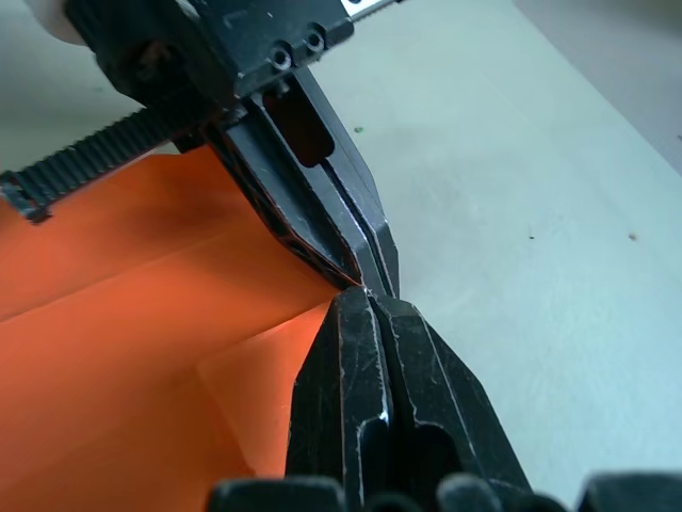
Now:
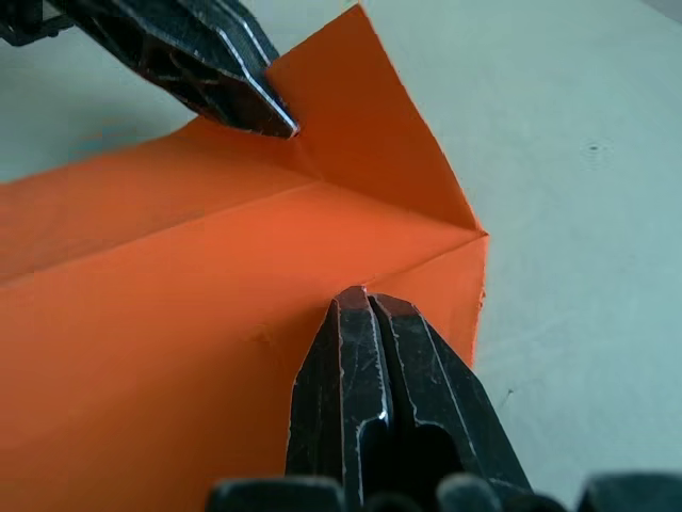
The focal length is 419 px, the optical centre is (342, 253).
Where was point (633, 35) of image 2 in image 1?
[582, 134]
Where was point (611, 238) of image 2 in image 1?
[529, 341]
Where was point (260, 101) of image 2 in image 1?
moved
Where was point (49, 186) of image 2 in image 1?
out of view
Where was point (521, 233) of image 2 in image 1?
[450, 329]
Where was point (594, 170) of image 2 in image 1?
[526, 269]
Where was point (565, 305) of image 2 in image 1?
hidden
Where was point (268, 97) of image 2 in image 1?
moved
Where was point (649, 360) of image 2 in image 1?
[541, 466]
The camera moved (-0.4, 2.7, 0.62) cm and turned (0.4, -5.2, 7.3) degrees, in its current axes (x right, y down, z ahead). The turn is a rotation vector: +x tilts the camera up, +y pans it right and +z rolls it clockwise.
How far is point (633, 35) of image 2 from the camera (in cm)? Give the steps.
Match in image 1: (582, 134)
Lens distortion: small
Without the rotation = (582, 134) rotated by (-0.4, 5.2, -7.3) degrees = (616, 97)
Parallax in y = 97 − 35 = 62 px
Pixels from centre = 97 − 253 = -156 px
Depth = (focal length × move down − pixels from centre × move ahead) / parallax = (419 × 2.7 − (-156) × 0.62) / 62 = (1131.3 − (-96.72)) / 62 = 1228.02 / 62 = 19.8 cm
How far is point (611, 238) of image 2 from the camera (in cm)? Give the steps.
Match in image 1: (529, 341)
Lens distortion: small
Without the rotation = (529, 341) rotated by (-0.4, 5.2, -7.3) degrees = (587, 320)
Parallax in y = 320 − 238 = 82 px
Pixels from centre = 320 − 253 = 67 px
Depth = (focal length × move down − pixels from centre × move ahead) / parallax = (419 × 2.7 − 67 × 0.62) / 82 = (1131.3 − 41.54) / 82 = 1089.76 / 82 = 13.3 cm
